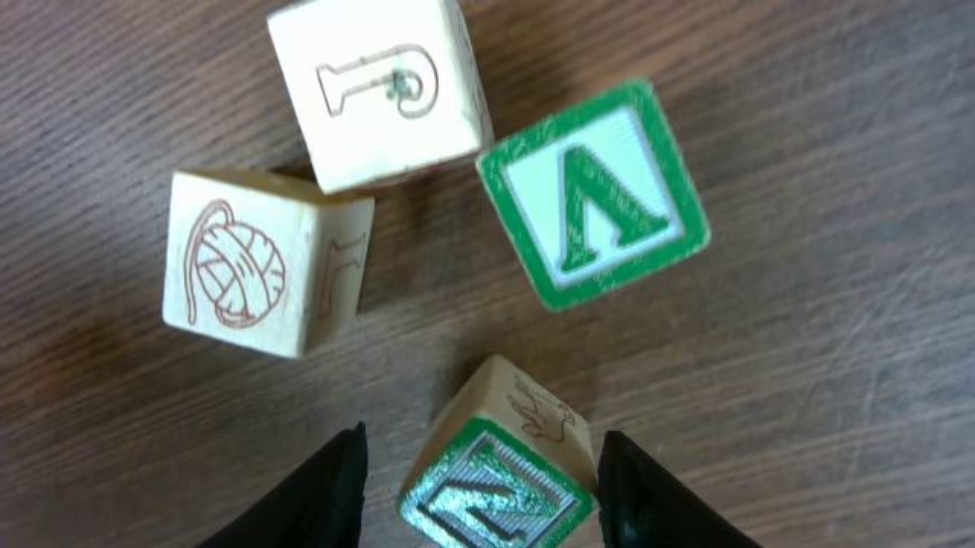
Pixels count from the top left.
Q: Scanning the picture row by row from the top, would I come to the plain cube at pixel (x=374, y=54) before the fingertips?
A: Yes.
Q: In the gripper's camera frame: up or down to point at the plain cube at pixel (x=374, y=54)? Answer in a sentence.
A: In my own camera frame, to point at the plain cube at pixel (x=374, y=54) I have to go up.
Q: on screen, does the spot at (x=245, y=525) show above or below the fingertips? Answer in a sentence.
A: The spot at (x=245, y=525) appears below the fingertips in the photo.
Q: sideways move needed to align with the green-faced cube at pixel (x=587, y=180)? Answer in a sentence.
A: The horizontal offset in the image from the tool tip to the green-faced cube at pixel (x=587, y=180) is 1.7 centimeters right.
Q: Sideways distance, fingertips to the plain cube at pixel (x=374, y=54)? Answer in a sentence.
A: Laterally, the plain cube at pixel (x=374, y=54) lies away from the gripper tips by 1.7 centimeters left.
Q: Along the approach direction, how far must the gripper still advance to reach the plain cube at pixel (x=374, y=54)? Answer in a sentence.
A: Projected onto the approach axis, the distance from the fingertips to the plain cube at pixel (x=374, y=54) comes to 1.4 centimeters.
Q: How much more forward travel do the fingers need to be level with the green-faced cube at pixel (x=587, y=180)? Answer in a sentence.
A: The approach depth from the fingertips to the green-faced cube at pixel (x=587, y=180) is about 0.6 centimeters.
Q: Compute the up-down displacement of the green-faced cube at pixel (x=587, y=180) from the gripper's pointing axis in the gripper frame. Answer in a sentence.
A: The up/down move of the end effector in its own frame that lines it up with the green-faced cube at pixel (x=587, y=180) is 5.2 centimeters up.
